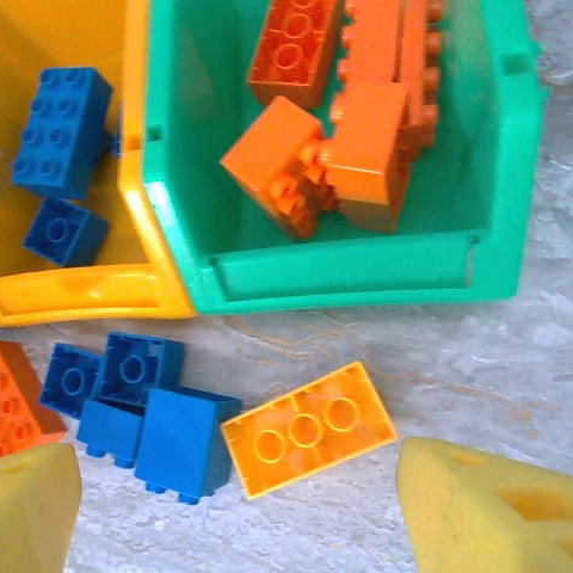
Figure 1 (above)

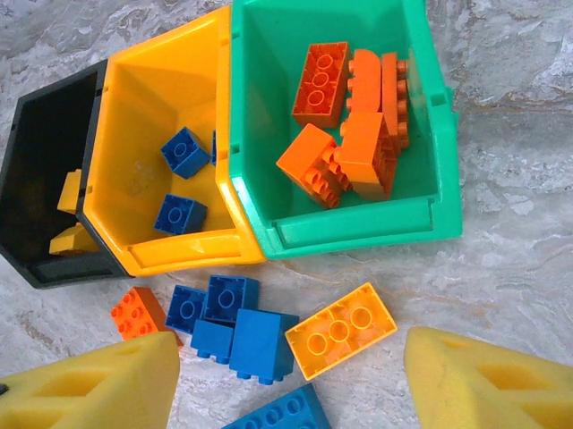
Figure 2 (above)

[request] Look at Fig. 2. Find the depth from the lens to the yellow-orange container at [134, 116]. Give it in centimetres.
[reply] 29.4 centimetres
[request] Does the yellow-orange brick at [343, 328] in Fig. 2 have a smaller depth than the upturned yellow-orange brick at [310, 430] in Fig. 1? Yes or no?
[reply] no
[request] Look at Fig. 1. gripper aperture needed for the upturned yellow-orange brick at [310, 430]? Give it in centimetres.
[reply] 3.1 centimetres
